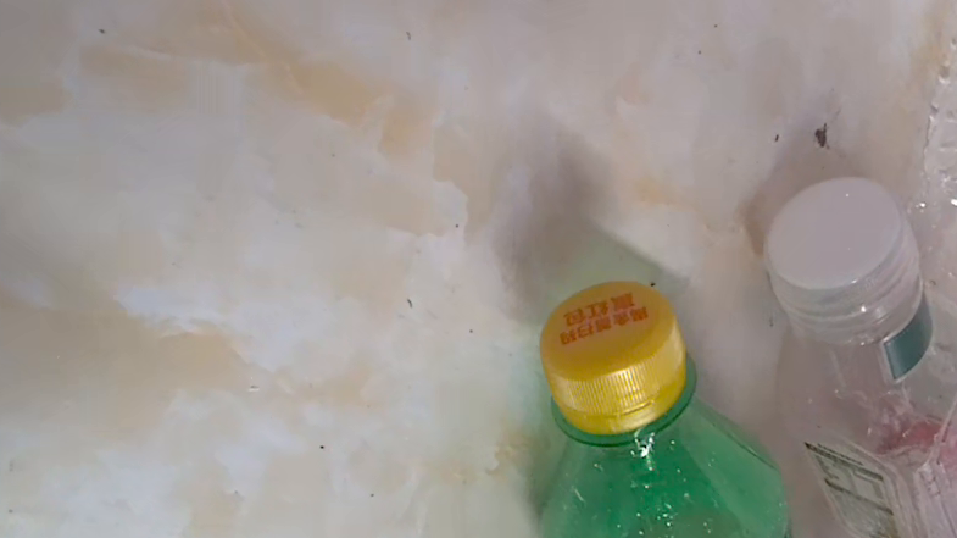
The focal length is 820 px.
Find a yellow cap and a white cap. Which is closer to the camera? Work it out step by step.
Yellow cap: pixel (607, 339), depth ≈ 16.5 cm
White cap: pixel (844, 264), depth ≈ 22.3 cm
Comparison: 16.5 < 22.3
Closer: yellow cap
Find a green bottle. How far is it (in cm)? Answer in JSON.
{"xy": [665, 522], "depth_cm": 18.5}
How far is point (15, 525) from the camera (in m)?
0.131
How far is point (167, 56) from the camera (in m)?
0.128
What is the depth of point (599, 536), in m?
0.190
